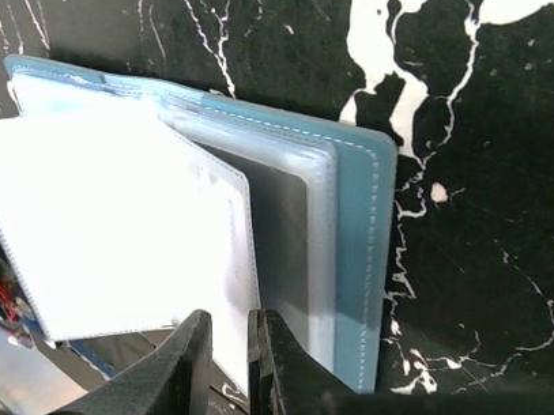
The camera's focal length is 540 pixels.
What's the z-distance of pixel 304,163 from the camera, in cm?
13.1
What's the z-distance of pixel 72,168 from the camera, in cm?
17.8
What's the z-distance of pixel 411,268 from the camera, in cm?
13.8
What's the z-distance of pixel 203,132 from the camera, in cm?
15.0
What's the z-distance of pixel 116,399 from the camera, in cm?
7.9
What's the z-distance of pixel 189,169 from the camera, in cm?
15.4
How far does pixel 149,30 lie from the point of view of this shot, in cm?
15.9
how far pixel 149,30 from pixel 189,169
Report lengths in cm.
4.2
